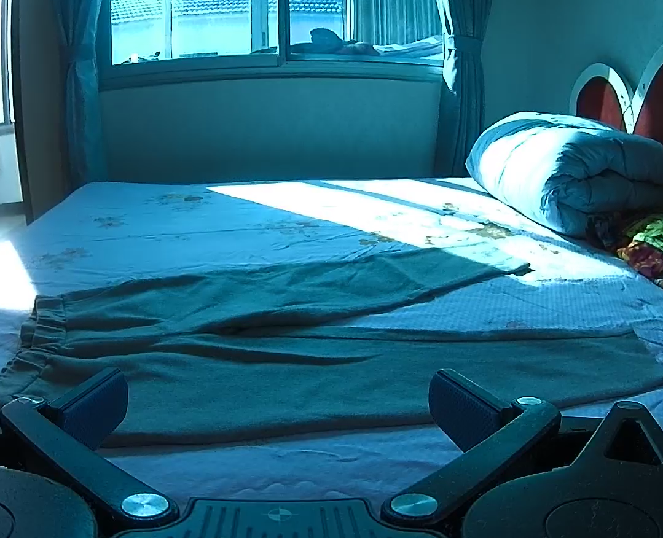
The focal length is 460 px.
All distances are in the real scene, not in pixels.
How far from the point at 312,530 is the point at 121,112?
201.7cm

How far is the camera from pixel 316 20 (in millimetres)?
2133

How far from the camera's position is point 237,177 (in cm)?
190.8

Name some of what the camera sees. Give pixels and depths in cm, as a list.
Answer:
- bed (219,219): 110.0 cm
- rolled duvet (569,170): 98.7 cm

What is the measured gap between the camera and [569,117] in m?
1.302

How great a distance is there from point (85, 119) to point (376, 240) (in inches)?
53.73

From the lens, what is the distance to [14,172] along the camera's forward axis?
292.7cm

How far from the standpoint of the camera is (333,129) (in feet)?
6.369

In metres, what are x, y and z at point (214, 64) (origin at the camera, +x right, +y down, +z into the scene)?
(-0.490, -0.887, 1.797)

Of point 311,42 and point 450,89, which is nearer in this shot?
point 450,89

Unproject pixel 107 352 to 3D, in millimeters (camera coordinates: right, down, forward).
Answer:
(-277, 106, 520)

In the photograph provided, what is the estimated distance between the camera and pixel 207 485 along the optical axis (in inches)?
13.38

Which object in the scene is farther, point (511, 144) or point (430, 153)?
point (430, 153)

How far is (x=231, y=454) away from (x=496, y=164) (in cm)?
115.8

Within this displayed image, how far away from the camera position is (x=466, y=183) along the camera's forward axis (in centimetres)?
156.2

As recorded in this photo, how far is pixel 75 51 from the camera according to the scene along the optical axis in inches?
58.73

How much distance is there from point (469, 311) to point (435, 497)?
0.635 metres

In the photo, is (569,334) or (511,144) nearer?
(569,334)
